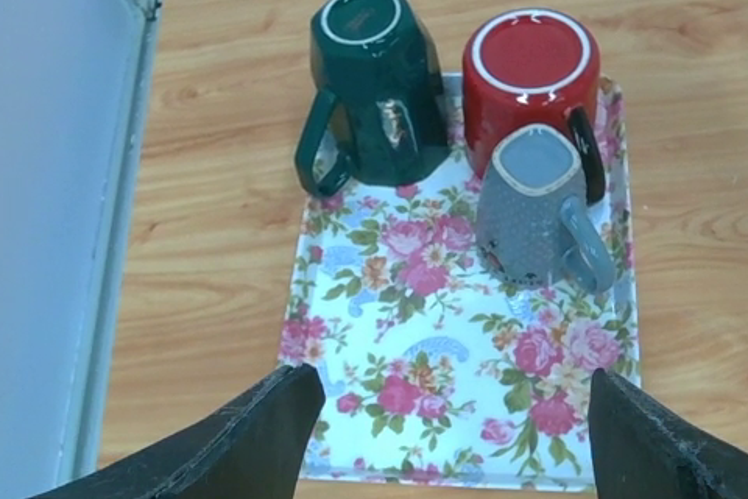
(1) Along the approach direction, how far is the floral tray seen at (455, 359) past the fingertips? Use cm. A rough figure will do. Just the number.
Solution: 15
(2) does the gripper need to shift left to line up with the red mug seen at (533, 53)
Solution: nope
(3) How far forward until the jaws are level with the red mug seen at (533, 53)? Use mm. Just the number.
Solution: 285
